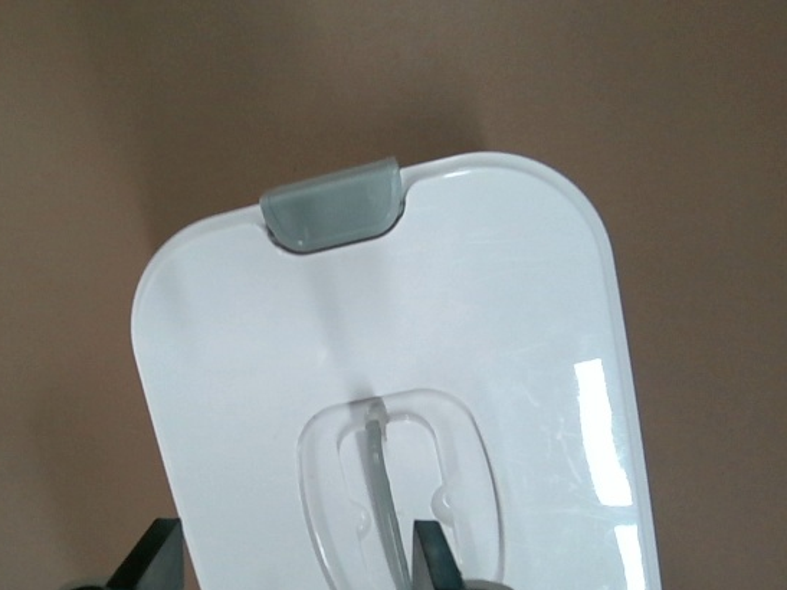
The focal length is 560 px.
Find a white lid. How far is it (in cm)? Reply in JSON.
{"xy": [472, 317], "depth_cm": 25.6}
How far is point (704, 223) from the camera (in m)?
0.375
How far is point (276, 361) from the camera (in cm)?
27.1
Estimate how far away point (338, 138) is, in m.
0.395
